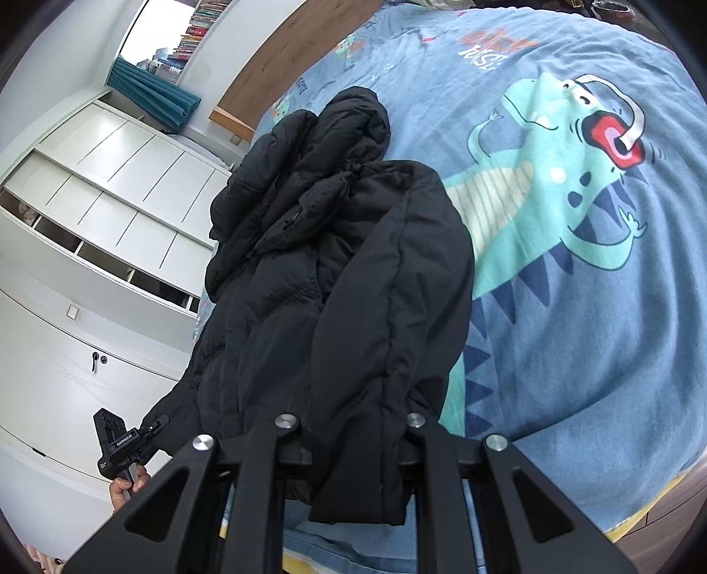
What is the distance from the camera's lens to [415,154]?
0.888 ft

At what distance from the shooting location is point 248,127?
5.356ft

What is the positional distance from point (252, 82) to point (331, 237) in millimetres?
1900

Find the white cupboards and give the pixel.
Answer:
(102, 186)

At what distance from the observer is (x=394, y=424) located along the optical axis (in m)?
0.076

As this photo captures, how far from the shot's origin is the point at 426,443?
68mm

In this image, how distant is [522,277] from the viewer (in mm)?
152

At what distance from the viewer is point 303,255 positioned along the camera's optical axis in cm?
27.1

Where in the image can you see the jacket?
(336,274)

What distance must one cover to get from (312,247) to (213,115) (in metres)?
2.032

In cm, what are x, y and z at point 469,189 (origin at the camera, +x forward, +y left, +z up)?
(20.1, -10.0, 9.1)

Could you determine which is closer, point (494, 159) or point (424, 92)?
point (494, 159)

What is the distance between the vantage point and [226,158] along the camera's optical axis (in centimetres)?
189.0

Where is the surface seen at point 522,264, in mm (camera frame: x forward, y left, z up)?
(154, -114, 22)

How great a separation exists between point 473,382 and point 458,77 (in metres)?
0.390

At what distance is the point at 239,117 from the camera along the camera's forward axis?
1.556 meters

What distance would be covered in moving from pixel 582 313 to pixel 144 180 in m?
1.927

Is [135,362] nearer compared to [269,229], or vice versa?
[269,229]

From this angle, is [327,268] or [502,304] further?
[327,268]
